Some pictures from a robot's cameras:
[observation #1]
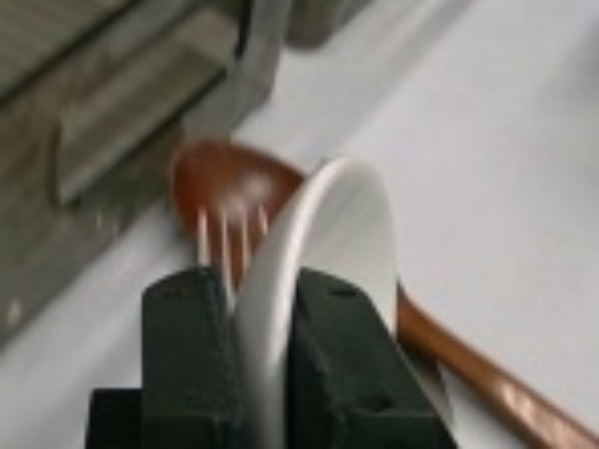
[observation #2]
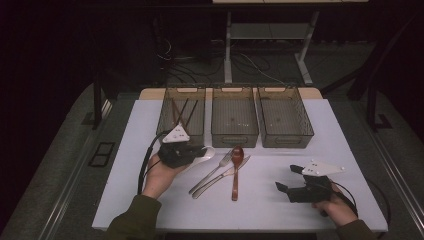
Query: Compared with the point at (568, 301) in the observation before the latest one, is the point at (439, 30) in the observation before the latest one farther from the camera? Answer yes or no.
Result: Yes.
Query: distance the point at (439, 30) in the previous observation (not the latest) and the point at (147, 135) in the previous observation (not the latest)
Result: Approx. 15.7 centimetres.
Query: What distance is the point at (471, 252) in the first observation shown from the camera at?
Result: Approx. 27.0 centimetres.
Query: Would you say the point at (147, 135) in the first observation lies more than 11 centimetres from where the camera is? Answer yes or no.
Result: Yes.
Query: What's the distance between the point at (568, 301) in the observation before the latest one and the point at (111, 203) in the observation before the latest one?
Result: Approx. 13.4 centimetres.
